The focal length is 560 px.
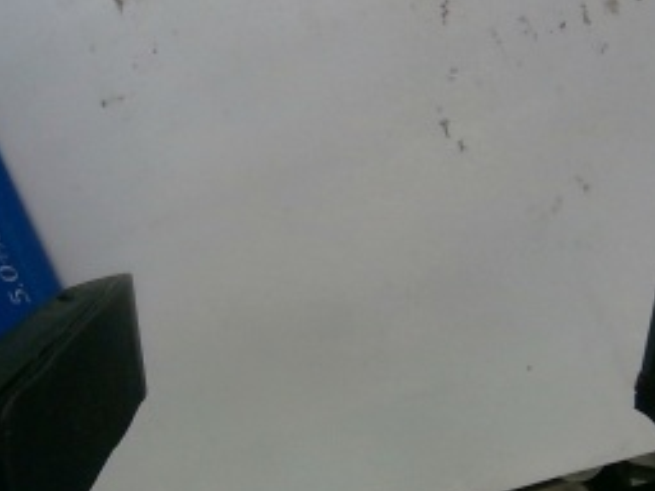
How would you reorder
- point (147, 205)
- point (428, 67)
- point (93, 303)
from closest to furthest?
point (93, 303) < point (428, 67) < point (147, 205)

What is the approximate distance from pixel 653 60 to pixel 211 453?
252 mm

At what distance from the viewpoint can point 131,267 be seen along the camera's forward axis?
248 millimetres

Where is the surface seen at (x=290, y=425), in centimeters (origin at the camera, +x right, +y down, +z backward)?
(-1.7, 8.3, -25.2)

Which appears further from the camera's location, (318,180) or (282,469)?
(282,469)

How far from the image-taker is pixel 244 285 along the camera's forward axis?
244 mm

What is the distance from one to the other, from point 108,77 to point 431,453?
216 mm

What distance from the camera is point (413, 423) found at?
0.806 feet

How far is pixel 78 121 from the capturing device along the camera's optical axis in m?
0.240

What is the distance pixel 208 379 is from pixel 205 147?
0.343 feet

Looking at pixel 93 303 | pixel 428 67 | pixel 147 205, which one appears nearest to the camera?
pixel 93 303

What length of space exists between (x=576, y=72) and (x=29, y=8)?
22.6 centimetres

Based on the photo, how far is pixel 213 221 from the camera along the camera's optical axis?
0.241m

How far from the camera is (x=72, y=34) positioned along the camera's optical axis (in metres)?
0.234

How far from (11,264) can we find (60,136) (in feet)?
0.194

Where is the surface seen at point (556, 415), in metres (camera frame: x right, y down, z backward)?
(0.100, 0.075, -0.239)

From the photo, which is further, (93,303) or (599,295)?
(599,295)

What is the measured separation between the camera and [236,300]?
0.804 ft

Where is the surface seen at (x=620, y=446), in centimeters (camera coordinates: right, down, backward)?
(12.8, 8.8, -23.8)

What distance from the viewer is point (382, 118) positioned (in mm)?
227

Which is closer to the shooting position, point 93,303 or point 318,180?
point 93,303

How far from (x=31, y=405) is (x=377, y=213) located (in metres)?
0.179

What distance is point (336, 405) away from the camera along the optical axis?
248mm
